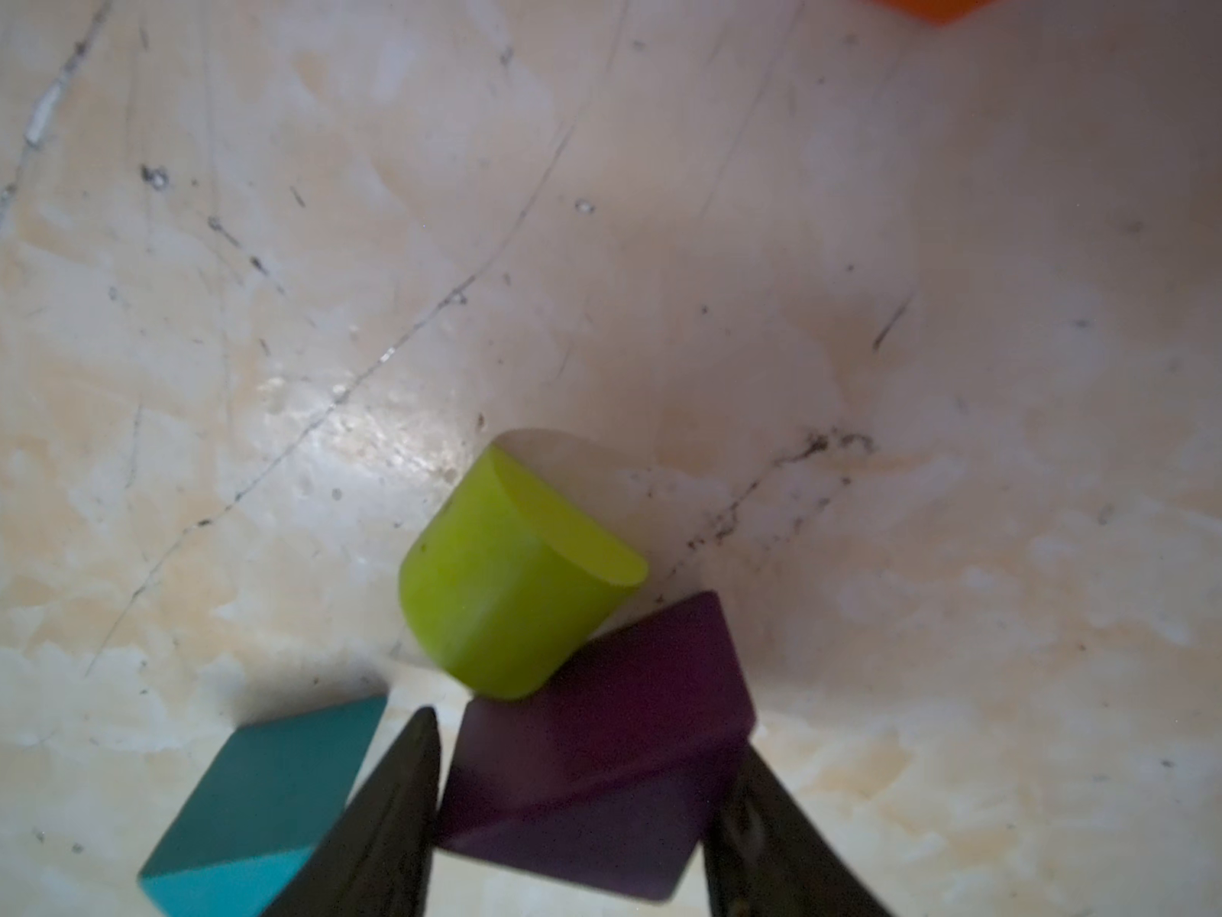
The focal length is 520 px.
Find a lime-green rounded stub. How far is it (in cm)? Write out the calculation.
Position in the image: (515, 575)
Endpoints: (446, 668), (572, 504)
Apparent span = √((572 − 446)² + (668 − 504)²) = 207 px
True span ≈ 3.5 cm
Depth = focal length × true span ÷ apparent span = 520 × 3.5 ÷ 207 = 8.8 cm
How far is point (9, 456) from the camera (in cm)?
9.8
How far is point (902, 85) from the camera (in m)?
0.073
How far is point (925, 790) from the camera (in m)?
0.118
